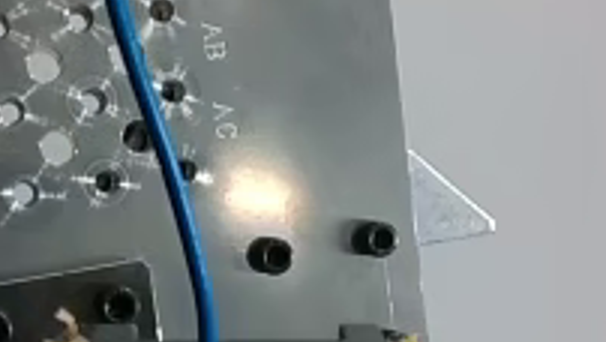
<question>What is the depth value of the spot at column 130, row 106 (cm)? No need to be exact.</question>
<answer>22cm</answer>
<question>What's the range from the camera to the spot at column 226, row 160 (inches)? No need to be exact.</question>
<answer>9in</answer>
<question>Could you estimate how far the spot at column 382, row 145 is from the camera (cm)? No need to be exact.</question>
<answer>25cm</answer>
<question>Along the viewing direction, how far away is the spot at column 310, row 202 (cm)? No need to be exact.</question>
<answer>24cm</answer>
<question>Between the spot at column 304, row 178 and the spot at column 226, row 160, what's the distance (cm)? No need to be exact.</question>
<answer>2cm</answer>
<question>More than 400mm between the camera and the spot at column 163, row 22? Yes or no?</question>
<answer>No</answer>
